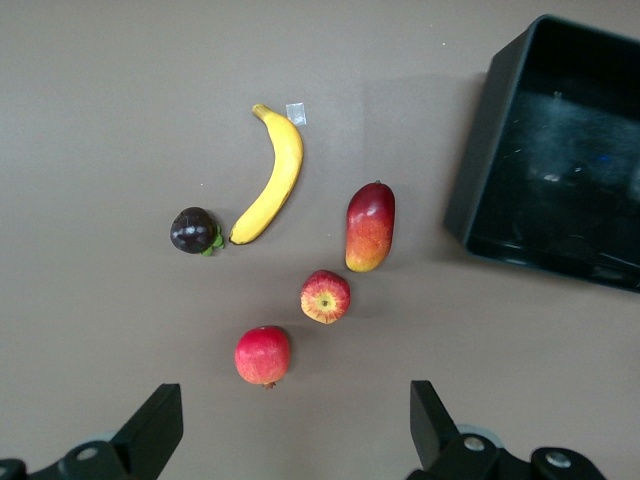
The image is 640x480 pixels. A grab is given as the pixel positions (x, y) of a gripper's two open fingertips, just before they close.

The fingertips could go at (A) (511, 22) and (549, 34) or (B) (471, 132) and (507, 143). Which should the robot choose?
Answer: B

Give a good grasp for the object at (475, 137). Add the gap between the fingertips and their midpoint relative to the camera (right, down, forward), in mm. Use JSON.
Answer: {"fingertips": [[472, 117], [511, 141]], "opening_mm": 52, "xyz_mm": [188, -128, 430]}

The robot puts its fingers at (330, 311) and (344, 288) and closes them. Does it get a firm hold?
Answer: No

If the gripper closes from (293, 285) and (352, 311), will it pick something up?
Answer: Yes

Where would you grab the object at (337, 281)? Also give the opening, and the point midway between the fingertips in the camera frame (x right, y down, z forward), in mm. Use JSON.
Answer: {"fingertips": [[294, 291], [355, 294]], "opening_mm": 85, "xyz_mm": [3, 68, 536]}

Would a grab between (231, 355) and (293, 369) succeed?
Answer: Yes

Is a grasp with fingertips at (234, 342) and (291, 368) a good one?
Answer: Yes

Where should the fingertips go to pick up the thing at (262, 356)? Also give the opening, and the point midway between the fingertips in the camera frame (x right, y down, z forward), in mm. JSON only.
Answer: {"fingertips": [[233, 343], [293, 364]], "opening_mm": 90, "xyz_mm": [-84, 155, 549]}

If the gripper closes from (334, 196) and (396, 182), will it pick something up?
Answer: No

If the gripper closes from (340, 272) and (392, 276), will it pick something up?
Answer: No

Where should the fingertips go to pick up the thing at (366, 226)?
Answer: [[338, 225], [399, 227]]

